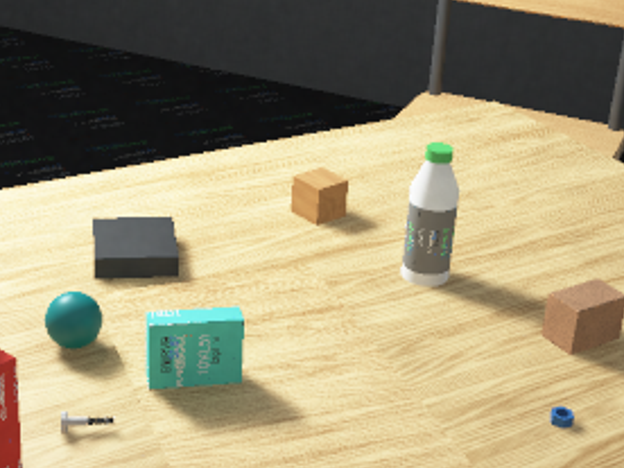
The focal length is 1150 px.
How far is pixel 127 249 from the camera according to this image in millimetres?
1280

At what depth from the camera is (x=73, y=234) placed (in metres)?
1.362

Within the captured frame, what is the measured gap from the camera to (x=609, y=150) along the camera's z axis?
7.303 feet

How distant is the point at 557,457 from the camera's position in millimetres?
1038

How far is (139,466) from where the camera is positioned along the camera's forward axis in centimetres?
98.6
